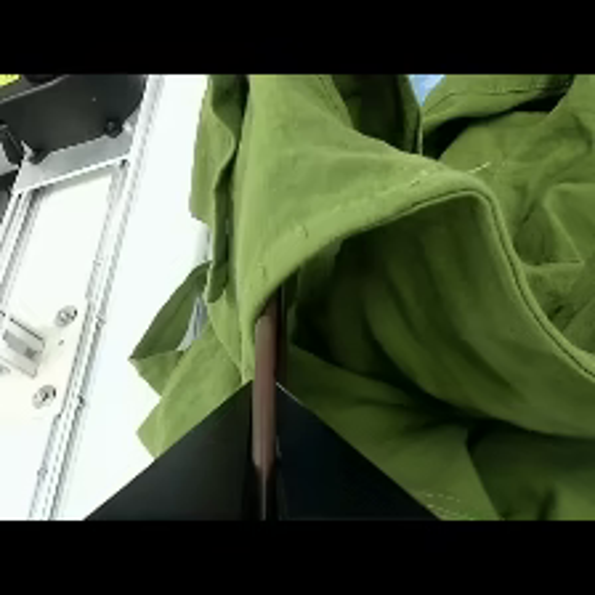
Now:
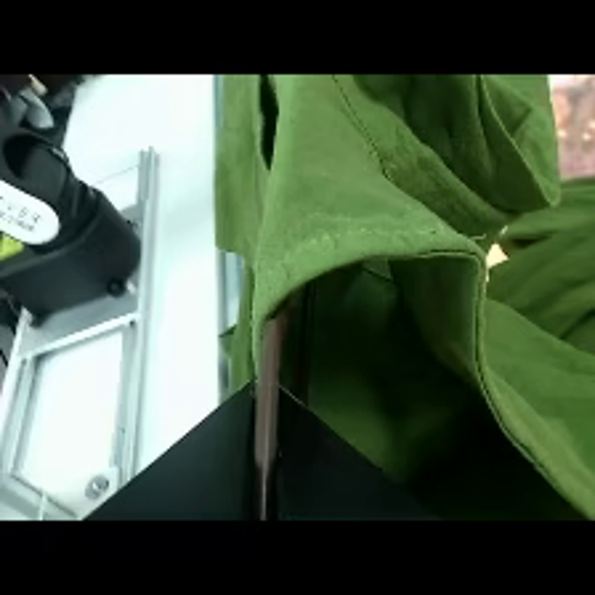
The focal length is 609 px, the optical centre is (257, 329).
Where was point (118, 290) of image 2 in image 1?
[114, 130]
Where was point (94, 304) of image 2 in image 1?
[91, 142]
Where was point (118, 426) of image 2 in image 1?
[95, 260]
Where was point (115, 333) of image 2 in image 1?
[107, 171]
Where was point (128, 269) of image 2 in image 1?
[126, 109]
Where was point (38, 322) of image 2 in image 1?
[37, 158]
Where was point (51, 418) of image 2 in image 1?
[38, 251]
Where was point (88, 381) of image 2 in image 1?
[76, 218]
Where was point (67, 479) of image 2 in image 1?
[43, 308]
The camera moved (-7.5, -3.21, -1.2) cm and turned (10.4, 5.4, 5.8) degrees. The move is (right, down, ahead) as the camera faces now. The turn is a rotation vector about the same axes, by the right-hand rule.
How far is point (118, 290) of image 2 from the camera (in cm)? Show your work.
Same point in image 1: (114, 130)
Lens distortion: small
Without the rotation = (114, 130) rotated by (-10.4, -5.4, -5.8) degrees = (45, 261)
Parallax in x = 45 − 118 = -73 px
Pixels from centre = 45 − 257 = -212 px
Depth = (focal length × move right − pixels from centre × move ahead) / parallax = (609 × (-7.5) − (-212) × (-1.2)) / (-73) = (-4567.5 − 254.4) / (-73) = -4821.9 / (-73) = 66.1 cm
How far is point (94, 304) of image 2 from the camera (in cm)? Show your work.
Same point in image 1: (91, 142)
Lens distortion: small
Without the rotation = (91, 142) rotated by (-10.4, -5.4, -5.8) degrees = (22, 274)
Parallax in x = 22 − 94 = -72 px
Pixels from centre = 22 − 257 = -235 px
Depth = (focal length × move right − pixels from centre × move ahead) / parallax = (609 × (-7.5) − (-235) × (-1.2)) / (-72) = (-4567.5 − 282) / (-72) = -4849.5 / (-72) = 67.4 cm
